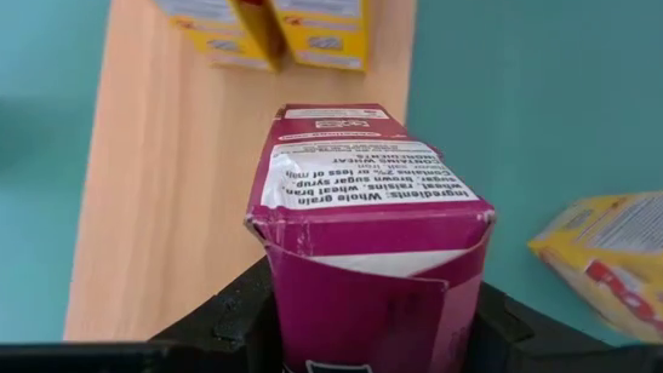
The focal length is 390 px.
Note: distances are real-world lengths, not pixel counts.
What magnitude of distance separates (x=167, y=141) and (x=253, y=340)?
8.46 inches

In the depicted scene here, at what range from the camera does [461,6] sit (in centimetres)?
29.3

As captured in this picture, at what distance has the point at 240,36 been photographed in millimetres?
196

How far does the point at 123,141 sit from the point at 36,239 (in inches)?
5.38

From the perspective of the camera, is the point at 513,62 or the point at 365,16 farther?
the point at 513,62

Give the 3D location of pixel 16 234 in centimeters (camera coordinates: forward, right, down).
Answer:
(30.5, -25.8, 3.9)

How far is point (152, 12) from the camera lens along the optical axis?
0.849 ft

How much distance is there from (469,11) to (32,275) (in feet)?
1.306

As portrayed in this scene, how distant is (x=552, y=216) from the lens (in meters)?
0.275

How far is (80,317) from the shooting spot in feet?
0.790

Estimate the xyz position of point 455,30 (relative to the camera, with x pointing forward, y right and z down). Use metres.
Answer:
(0.291, 0.090, -0.113)

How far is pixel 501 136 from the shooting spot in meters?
0.282

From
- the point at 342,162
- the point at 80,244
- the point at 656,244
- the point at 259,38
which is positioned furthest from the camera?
the point at 80,244

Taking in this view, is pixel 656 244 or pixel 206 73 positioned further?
pixel 206 73

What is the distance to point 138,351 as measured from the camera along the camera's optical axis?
3.4cm

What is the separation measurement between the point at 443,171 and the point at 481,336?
0.097ft

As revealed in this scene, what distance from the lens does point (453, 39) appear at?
0.954 ft
